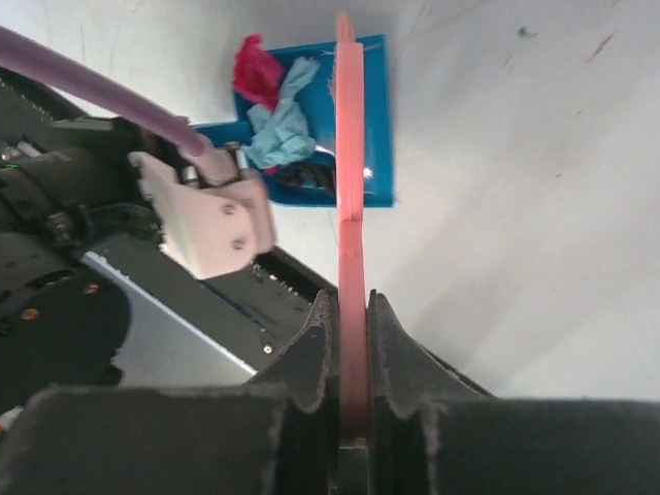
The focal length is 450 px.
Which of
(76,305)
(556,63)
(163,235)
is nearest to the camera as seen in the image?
(76,305)

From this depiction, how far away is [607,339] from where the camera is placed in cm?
33.6

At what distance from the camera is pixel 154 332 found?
0.525 metres

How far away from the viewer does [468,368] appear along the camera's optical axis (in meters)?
0.395

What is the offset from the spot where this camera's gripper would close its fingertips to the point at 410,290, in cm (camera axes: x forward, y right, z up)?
(23.6, 6.2, -2.0)

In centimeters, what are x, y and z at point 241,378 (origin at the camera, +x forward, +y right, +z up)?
(50.3, -9.7, -14.7)

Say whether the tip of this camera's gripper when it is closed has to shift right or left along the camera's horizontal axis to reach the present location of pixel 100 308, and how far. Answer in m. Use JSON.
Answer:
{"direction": "left", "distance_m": 0.099}

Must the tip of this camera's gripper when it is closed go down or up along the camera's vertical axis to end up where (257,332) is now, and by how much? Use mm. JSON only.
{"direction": "down", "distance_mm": 70}

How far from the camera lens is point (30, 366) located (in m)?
0.164

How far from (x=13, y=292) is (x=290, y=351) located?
12.5 centimetres

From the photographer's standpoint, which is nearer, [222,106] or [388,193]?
[388,193]

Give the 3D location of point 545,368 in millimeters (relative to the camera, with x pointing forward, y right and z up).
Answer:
(367, 184, -104)

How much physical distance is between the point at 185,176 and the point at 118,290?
6.3cm

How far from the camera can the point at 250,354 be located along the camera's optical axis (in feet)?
1.575

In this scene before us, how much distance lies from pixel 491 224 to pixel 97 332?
27.0 cm

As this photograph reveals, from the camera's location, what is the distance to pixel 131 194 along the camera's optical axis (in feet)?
0.837

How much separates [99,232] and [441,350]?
289mm

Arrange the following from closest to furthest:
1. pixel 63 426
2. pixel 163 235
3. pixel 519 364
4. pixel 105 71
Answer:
pixel 63 426 → pixel 163 235 → pixel 519 364 → pixel 105 71

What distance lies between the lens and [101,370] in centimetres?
19.1

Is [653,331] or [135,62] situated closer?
[653,331]

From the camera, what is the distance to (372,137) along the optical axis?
0.340m

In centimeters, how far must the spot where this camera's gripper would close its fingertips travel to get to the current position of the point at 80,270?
11.0

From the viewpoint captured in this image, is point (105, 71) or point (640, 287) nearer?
point (640, 287)

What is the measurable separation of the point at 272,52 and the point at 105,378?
25.4cm

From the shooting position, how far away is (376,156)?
1.132 feet

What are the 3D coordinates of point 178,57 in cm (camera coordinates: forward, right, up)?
(37.8, -12.5, 15.9)

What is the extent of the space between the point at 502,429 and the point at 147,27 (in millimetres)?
429
